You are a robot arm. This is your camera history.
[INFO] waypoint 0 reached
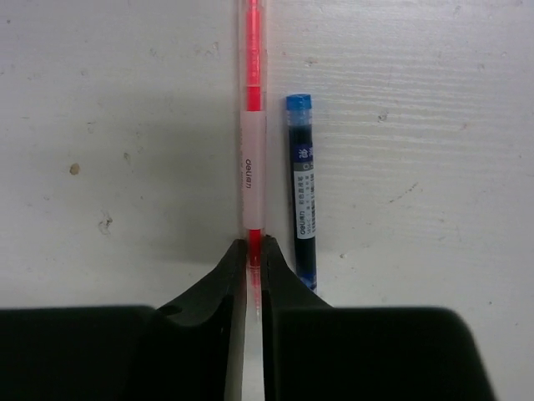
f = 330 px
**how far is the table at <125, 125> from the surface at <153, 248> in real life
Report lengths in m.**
About 0.056 meters, straight-line.

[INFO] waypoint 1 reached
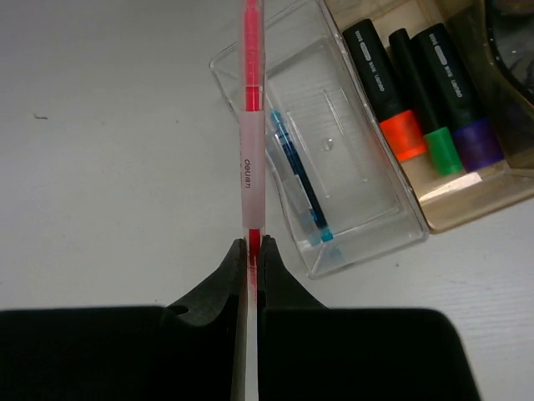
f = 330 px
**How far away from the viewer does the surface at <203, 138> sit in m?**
Estimated at 0.286 meters.

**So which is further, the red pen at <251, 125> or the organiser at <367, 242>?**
The organiser is farther.

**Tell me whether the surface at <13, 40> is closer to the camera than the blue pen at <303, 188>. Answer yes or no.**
no

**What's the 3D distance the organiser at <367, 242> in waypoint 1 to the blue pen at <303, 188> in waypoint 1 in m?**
0.069 meters or so.

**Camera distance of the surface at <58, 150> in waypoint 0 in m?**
0.135 meters or so.

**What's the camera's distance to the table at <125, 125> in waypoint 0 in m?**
Approximately 0.130 meters.

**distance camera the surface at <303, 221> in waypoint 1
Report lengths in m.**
The surface at <303, 221> in waypoint 1 sits about 0.277 meters away.

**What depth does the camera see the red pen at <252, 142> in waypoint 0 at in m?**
It's roughly 0.127 meters from the lens.

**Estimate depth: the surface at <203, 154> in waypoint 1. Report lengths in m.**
Its depth is about 0.288 meters.

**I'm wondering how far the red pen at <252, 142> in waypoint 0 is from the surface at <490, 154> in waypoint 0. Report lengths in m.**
Best guess: 0.095 meters.

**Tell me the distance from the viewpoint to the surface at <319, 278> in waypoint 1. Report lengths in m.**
Around 0.282 meters.

